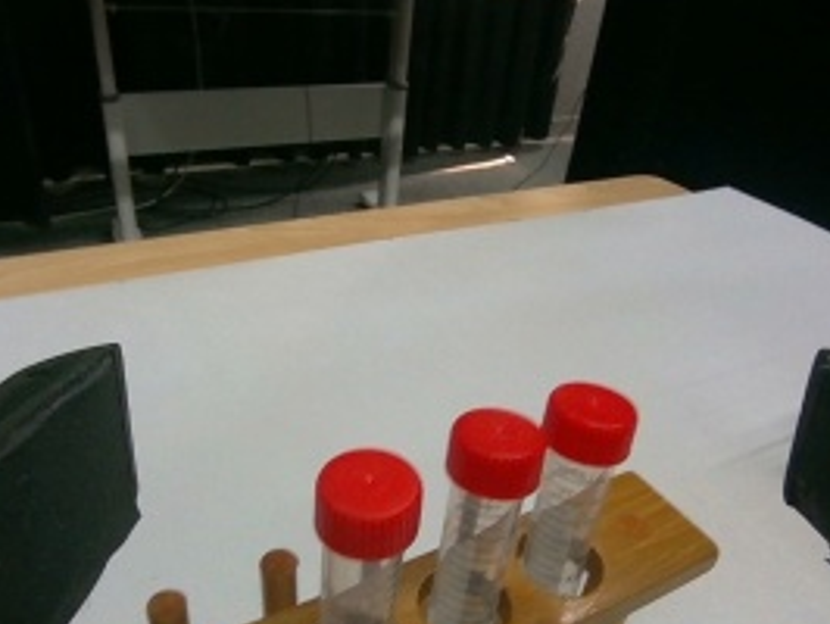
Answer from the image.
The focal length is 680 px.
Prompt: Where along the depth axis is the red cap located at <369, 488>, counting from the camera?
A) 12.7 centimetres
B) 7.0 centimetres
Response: A

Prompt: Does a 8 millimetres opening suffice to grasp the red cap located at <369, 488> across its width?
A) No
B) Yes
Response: A

